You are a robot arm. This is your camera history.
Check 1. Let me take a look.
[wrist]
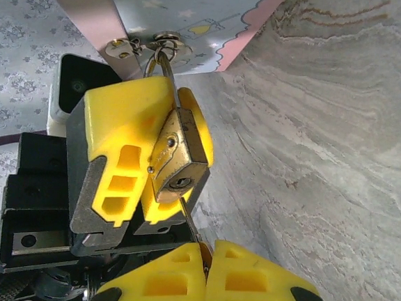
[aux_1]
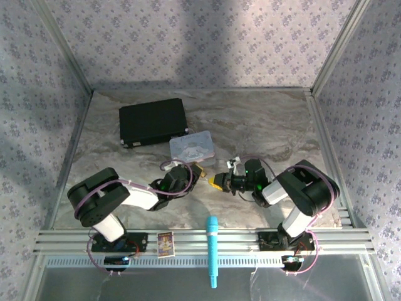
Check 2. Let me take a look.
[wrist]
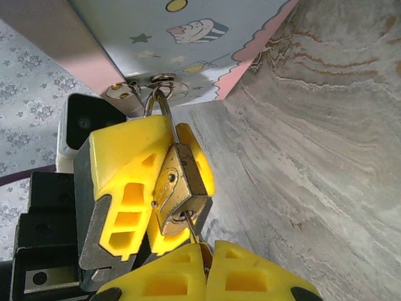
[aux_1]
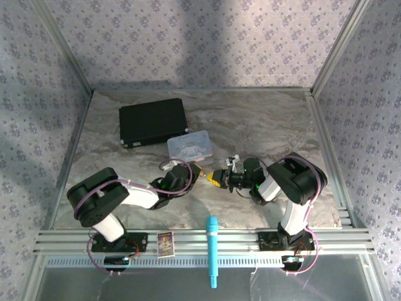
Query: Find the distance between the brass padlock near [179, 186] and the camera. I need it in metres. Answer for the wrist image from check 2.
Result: About 0.099 meters from the camera.
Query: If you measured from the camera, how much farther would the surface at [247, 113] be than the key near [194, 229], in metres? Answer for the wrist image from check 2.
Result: 0.078 meters, approximately.
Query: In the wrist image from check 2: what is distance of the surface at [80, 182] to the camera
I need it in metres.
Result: It's 0.121 meters away.
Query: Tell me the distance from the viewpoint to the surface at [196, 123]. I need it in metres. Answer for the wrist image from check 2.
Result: 0.347 meters or so.
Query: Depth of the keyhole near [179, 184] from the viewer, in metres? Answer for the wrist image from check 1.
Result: The keyhole near [179, 184] sits about 0.098 meters away.
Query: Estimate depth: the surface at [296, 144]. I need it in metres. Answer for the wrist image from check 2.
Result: About 0.126 meters.
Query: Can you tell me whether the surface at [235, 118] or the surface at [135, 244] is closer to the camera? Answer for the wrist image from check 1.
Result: The nearer one is the surface at [135, 244].
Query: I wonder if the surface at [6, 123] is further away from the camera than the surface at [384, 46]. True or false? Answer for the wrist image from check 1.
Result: true
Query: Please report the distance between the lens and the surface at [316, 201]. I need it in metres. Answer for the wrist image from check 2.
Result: Depth: 0.118 meters.
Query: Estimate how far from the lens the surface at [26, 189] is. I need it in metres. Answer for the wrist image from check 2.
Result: Close to 0.658 meters.
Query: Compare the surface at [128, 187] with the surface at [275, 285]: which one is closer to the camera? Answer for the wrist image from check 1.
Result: The surface at [275, 285] is closer.
